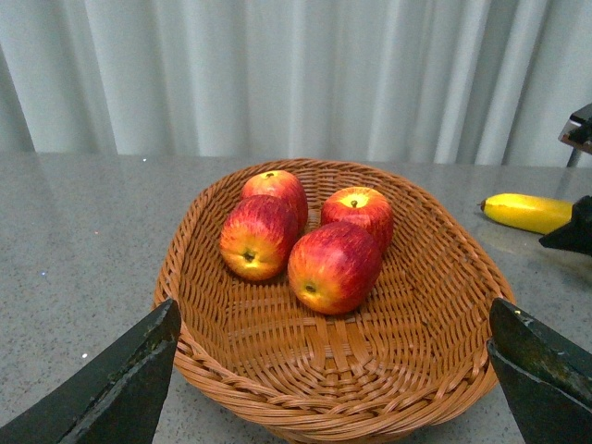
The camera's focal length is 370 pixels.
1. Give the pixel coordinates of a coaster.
no coaster in view
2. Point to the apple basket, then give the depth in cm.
x=324, y=371, 24.8 cm
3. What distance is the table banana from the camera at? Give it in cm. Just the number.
43.5
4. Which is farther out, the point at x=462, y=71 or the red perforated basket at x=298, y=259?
not in view
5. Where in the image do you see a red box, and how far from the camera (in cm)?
no red box in this image
